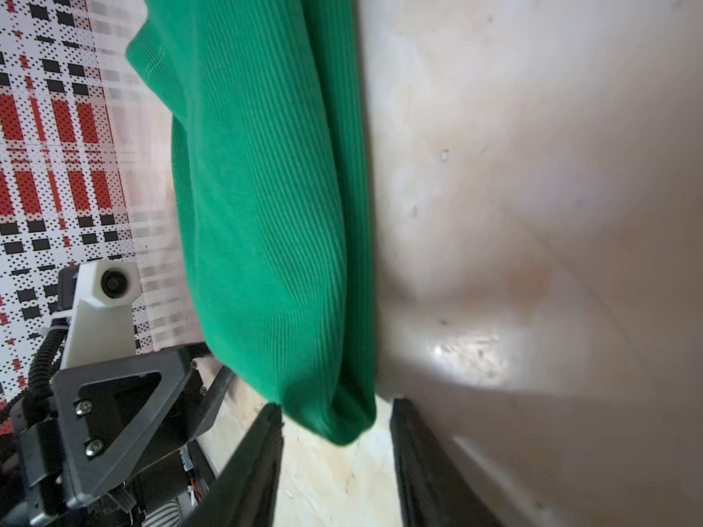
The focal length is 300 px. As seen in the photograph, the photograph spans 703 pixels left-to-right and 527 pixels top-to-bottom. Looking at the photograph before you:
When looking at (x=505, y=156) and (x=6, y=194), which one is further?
(x=6, y=194)

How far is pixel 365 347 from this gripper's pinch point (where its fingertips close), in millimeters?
26

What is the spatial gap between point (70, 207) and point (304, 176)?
0.681 metres

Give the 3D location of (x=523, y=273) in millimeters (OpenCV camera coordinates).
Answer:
(36, 2, 65)

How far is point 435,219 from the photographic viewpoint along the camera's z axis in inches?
3.03

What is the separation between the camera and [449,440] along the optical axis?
0.288 feet

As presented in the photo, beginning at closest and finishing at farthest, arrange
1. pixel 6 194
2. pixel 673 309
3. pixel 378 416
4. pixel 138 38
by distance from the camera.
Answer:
pixel 673 309
pixel 378 416
pixel 138 38
pixel 6 194

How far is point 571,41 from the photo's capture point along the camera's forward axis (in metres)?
0.052

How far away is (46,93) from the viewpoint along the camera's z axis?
1.610 ft

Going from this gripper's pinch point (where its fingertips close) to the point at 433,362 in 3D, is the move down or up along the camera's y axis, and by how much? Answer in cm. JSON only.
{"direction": "up", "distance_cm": 2.2}

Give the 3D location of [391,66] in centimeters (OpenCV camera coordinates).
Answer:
(1.0, -4.8, 7.7)

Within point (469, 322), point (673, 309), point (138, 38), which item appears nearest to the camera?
point (673, 309)

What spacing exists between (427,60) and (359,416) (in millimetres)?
96

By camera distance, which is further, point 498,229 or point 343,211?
point 343,211

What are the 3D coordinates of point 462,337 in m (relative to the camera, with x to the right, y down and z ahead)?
(0.028, 0.018, 0.078)

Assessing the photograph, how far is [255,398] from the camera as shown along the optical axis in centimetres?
20.0

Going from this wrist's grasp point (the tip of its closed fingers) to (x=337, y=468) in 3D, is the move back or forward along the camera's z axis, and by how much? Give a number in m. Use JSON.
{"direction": "forward", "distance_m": 0.042}

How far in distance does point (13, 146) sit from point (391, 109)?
71.7cm

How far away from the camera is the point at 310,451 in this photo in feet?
0.504

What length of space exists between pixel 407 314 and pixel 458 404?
26mm

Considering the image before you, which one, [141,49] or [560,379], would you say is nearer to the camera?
[560,379]

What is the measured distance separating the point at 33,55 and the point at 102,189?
0.222m

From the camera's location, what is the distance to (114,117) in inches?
17.67

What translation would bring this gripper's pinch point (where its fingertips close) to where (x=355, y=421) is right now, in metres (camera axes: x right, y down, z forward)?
(0.007, -0.001, 0.002)

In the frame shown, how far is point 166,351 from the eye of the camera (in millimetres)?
159

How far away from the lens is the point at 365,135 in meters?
0.088
